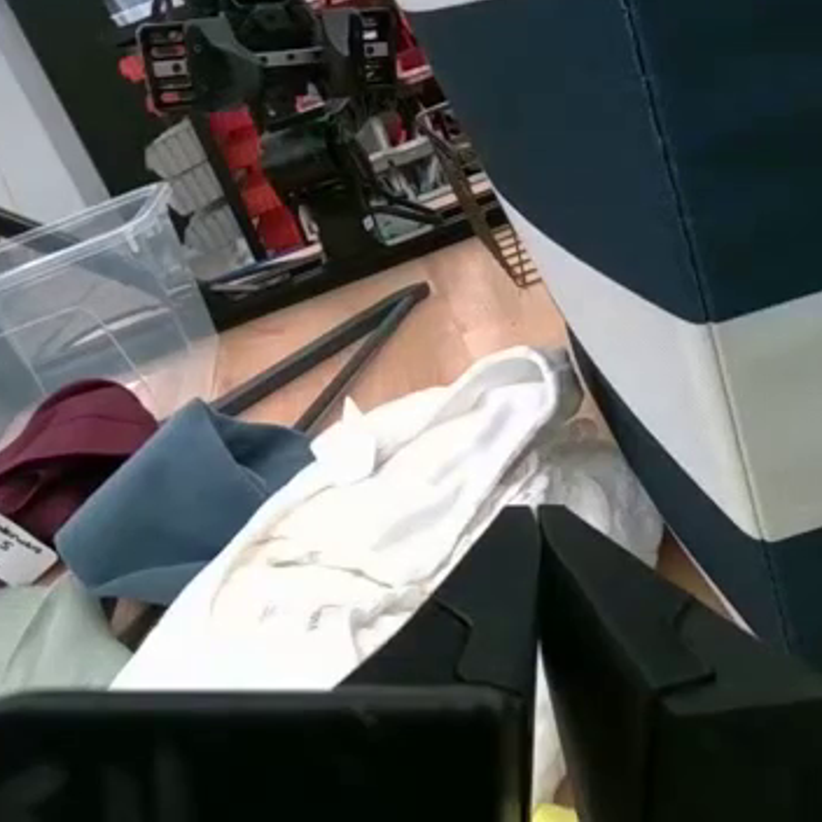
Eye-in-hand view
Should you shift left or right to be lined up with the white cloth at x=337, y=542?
From what I can see, left.
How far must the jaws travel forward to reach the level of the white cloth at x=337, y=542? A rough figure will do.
It's 17cm.
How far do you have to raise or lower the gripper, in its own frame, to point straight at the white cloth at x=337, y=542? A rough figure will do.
It's 10cm down.
